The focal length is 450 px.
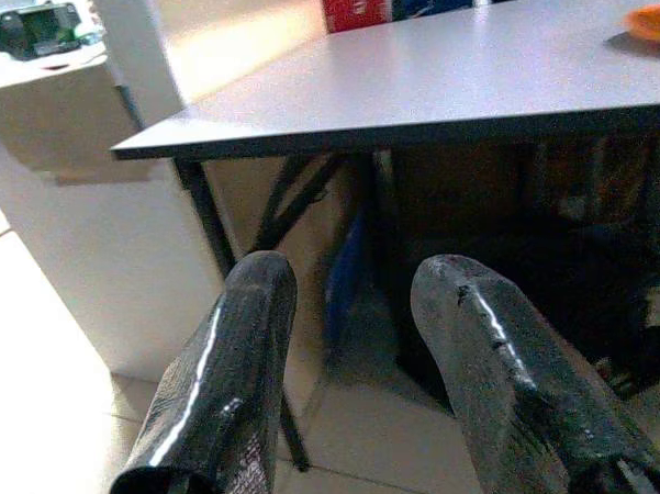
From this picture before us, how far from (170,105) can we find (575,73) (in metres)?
0.52

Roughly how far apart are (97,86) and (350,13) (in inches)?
24.18

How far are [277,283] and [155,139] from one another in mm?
478

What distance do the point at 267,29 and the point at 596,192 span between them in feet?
2.88

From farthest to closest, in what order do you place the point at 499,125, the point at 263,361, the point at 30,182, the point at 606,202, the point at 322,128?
the point at 606,202
the point at 30,182
the point at 322,128
the point at 499,125
the point at 263,361

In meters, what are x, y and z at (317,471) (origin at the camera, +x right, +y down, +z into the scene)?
(-0.025, 0.455, 0.892)

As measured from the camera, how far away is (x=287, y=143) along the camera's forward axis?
1.385ft

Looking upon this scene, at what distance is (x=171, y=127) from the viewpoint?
1.755 feet

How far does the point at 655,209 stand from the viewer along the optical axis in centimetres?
93.3

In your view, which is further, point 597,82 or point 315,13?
point 315,13

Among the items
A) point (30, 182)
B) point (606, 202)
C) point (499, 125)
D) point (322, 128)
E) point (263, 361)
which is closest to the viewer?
point (263, 361)

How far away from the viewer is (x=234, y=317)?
0.229 feet

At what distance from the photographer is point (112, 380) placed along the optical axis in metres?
1.26

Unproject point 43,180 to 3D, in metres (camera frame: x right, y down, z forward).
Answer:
(-0.579, -0.134, 0.873)

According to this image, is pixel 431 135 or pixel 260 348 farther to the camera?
pixel 431 135

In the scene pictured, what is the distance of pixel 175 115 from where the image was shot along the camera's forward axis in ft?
1.92

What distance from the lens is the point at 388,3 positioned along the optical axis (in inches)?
39.00

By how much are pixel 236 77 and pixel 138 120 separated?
0.18 meters

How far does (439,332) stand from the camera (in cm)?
9.1

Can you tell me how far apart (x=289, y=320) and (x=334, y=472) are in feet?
2.97

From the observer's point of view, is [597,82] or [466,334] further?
[597,82]

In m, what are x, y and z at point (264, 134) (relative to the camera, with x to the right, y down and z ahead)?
(-0.065, -0.111, 0.432)

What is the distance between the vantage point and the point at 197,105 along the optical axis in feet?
2.02
